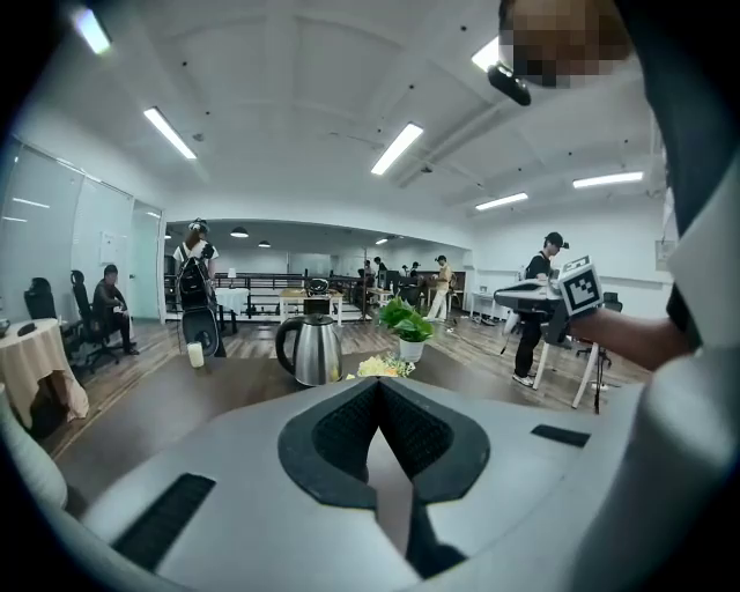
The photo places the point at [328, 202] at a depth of 3.3 metres.
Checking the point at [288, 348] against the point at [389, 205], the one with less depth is the point at [288, 348].
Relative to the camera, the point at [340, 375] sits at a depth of 0.5 metres.
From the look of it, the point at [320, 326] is 0.5 metres from the camera.
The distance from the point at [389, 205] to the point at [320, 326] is 4.0 metres.
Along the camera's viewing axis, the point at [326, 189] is 3.3 metres out.
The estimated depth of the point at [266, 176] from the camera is 2.7 metres.
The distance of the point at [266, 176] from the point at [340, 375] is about 4.0 metres.
